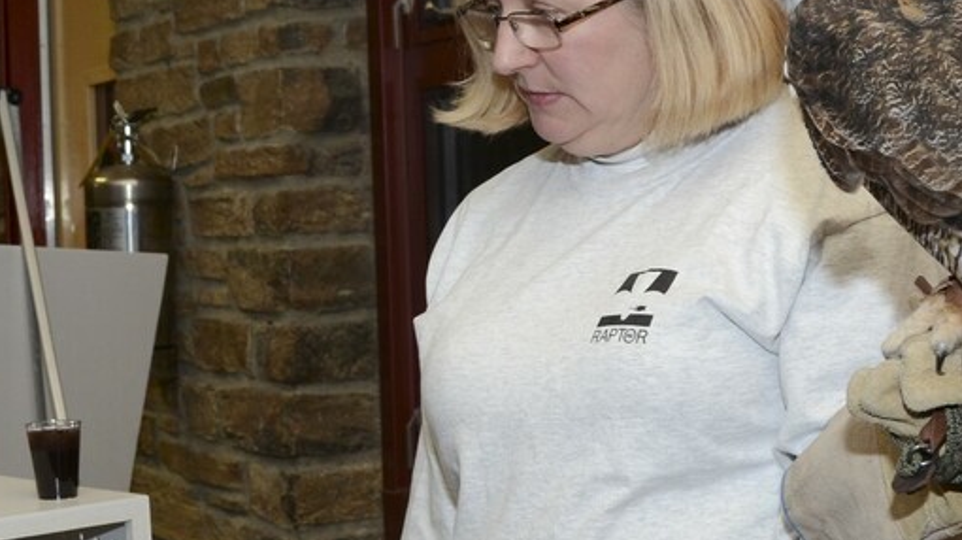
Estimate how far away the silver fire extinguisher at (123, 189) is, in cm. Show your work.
Opposite edges: (121, 105), (113, 250)
Physical span ≈ 31.4 cm
Span in the image = √((121 − 113)² + (250 − 105)²) = 145 px
Focal length ≈ 1930 px
Distance = focal length × physical span ÷ span in the image = 1930 × 31.4 ÷ 145 = 417.9 cm
